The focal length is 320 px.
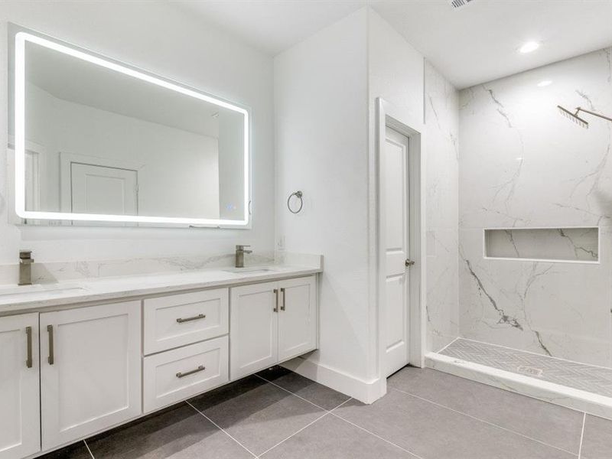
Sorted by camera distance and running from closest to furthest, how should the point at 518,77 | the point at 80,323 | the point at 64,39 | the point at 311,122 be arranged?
the point at 80,323, the point at 64,39, the point at 311,122, the point at 518,77

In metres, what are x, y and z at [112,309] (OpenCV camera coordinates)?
(-0.91, 0.37, 1.45)

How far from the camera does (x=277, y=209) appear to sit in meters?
2.84

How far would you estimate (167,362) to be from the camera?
163 cm

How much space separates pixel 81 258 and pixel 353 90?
206 cm

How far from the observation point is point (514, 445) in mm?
1766

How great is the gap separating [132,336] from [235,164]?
153 cm

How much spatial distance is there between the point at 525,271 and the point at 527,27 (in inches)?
83.1

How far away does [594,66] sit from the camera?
2.84m

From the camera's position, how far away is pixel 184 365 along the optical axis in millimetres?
1705

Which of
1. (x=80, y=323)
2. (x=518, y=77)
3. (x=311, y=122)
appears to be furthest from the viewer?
(x=518, y=77)

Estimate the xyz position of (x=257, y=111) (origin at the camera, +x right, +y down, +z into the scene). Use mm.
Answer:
(-424, -1025, 2741)

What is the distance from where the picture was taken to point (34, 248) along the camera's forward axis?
162cm

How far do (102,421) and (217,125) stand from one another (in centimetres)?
200

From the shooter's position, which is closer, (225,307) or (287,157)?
(225,307)

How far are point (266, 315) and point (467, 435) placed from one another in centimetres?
135

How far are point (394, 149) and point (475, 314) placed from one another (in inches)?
79.3

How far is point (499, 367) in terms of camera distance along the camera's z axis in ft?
8.79

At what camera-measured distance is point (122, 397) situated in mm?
1486

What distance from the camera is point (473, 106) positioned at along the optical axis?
3483mm

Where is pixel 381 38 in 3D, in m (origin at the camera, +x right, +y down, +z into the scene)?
(0.55, -1.39, 2.34)

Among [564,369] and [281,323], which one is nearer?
[281,323]
